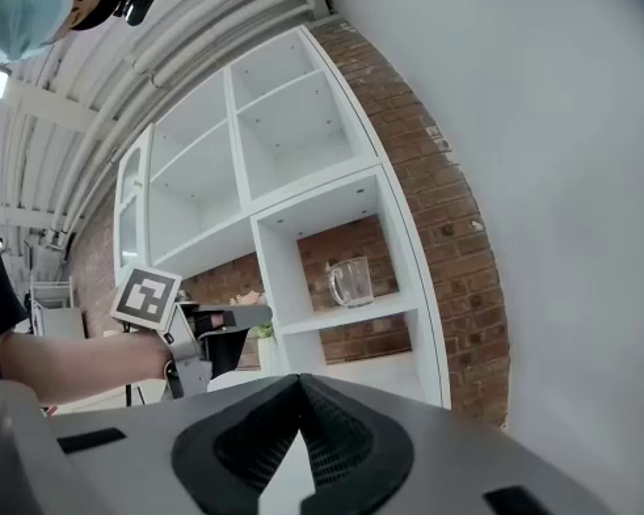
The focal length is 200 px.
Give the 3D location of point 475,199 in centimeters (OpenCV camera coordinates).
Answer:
(50.8, -19.7, 57.5)

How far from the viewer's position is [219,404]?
60 mm

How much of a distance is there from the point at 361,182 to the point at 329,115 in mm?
372

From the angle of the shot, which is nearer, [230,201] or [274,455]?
[274,455]

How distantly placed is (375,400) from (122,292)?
239mm

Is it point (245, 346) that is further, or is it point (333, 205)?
point (245, 346)

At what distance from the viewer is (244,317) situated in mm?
225

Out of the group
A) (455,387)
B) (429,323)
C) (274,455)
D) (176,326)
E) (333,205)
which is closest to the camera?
(274,455)

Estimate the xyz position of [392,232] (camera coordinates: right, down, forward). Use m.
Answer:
(0.140, -0.050, 0.387)

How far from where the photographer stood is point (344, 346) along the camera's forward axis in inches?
24.94

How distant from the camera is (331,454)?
2.54 inches

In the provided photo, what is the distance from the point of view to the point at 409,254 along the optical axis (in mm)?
326

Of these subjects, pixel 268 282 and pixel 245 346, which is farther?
pixel 245 346

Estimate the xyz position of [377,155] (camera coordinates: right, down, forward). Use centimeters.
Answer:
(10.7, -19.6, 36.0)

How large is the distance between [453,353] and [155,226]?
108.6cm

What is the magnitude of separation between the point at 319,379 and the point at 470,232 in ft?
2.285

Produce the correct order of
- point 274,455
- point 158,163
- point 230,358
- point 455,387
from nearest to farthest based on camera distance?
point 274,455
point 230,358
point 455,387
point 158,163

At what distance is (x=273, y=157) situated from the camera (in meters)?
0.657

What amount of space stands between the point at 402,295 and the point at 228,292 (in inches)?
26.63

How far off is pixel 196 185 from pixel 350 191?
2.100 ft

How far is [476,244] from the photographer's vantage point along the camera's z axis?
1.854 ft

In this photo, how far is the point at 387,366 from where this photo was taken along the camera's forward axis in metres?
0.515

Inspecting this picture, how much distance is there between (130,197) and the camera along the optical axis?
0.569 metres
